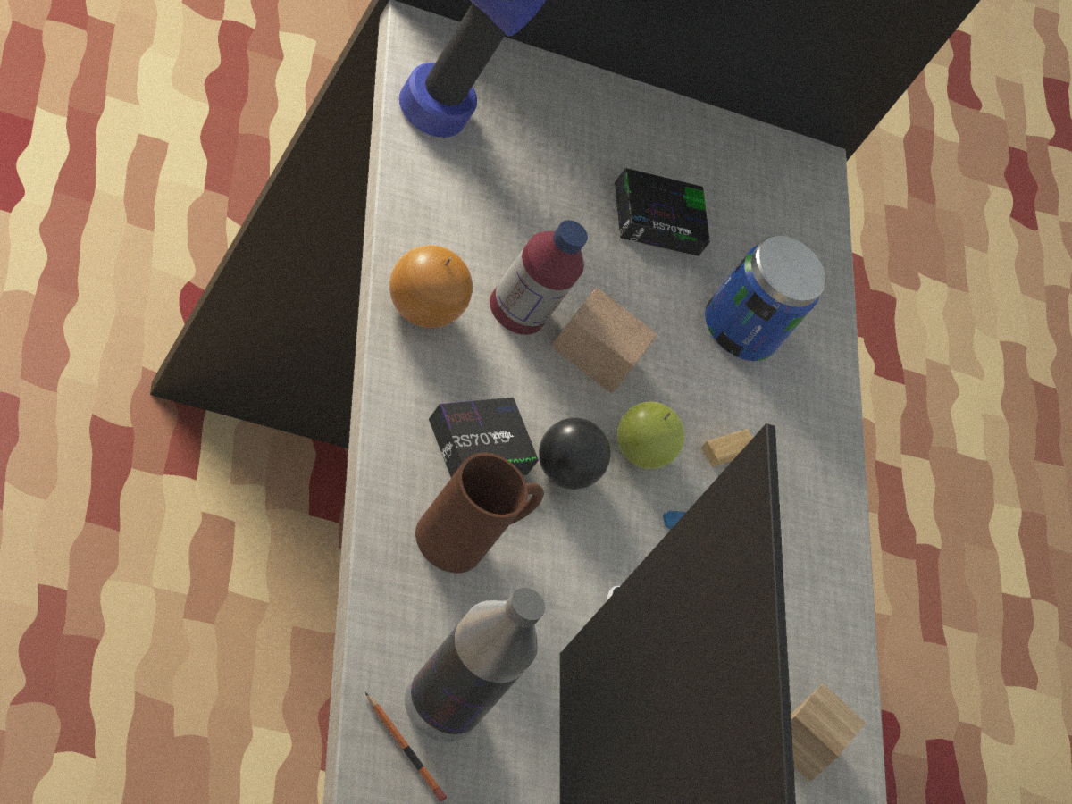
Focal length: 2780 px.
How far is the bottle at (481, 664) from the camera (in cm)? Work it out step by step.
Actual span ≈ 6.7 cm
Edges: (447, 636), (509, 687)
Apparent span = √((509 − 447)² + (687 − 636)²) = 80 px
Depth = focal length × actual span / apparent span = 2780 × 6.7 / 80 = 232.8 cm
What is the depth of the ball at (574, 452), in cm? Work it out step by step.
Actual span ≈ 6.6 cm
Edges: (549, 478), (599, 428)
Apparent span = √((599 − 549)² + (478 − 428)²) = 71 px
Depth = focal length × actual span / apparent span = 2780 × 6.6 / 71 = 258.4 cm
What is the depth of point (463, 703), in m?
2.327
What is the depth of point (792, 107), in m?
2.970
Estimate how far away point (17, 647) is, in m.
3.138
